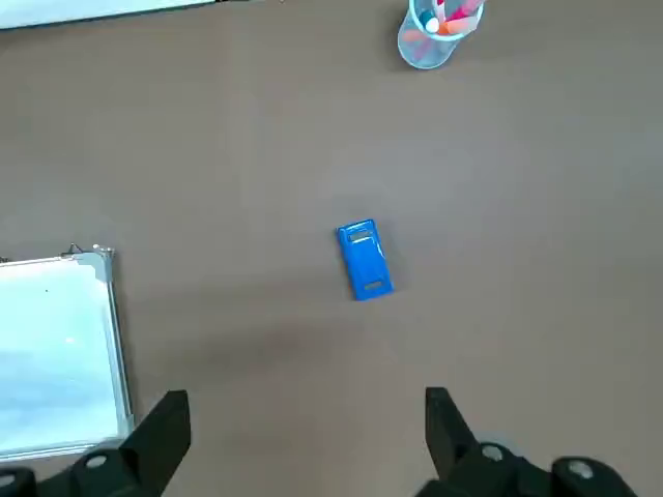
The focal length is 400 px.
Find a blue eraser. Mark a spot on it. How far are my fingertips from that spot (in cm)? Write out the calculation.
Where the fingertips would meet: at (310, 390), depth ≈ 15.6 cm
Blue eraser: at (364, 259), depth ≈ 55.9 cm
Ahead = object depth − fingertip depth = 55.9 − 15.6 = 40.3 cm
Right of the fingertips ≈ 5.2 cm
Down from the fingertips ≈ -4.2 cm
Distance = √(ahead² + right² + down²) = √(40.3² + 5.2² + (-4.2)²) = 40.9 cm
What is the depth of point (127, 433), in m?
0.59
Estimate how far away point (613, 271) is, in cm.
59.3
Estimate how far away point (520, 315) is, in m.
0.60
